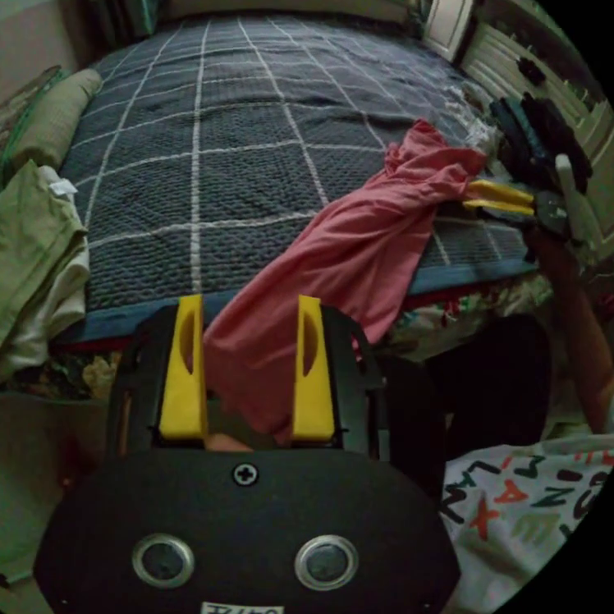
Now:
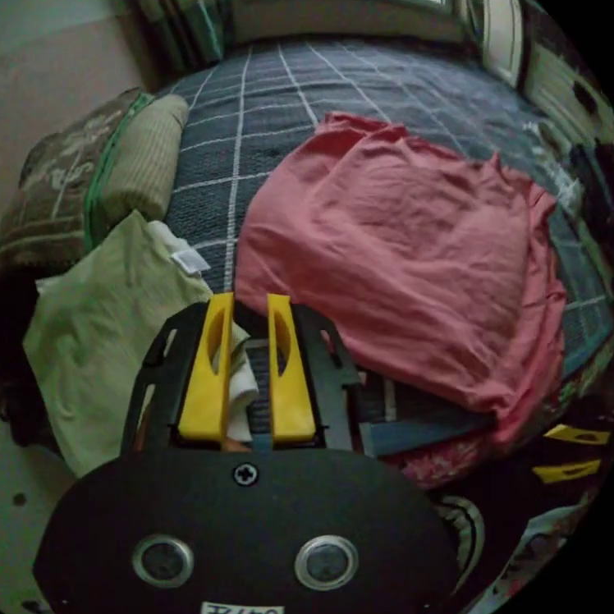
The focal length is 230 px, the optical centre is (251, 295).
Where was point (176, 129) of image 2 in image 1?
[82, 97]
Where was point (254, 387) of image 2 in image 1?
[82, 265]
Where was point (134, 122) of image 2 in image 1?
[47, 95]
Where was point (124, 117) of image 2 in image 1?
[39, 92]
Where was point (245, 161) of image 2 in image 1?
[130, 116]
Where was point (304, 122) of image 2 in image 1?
[190, 82]
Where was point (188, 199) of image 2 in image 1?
[80, 151]
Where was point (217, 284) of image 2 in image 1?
[83, 207]
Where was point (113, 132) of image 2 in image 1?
[28, 105]
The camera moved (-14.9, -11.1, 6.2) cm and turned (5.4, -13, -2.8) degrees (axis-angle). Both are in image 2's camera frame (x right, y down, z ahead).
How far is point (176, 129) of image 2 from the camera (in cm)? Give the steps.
Same point in image 1: (82, 97)
Lens distortion: too large to triangulate
Estimated depth: about 44.0 cm
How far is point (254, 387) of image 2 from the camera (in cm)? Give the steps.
Same point in image 1: (82, 265)
Lens distortion: too large to triangulate
Estimated depth: about 21.8 cm
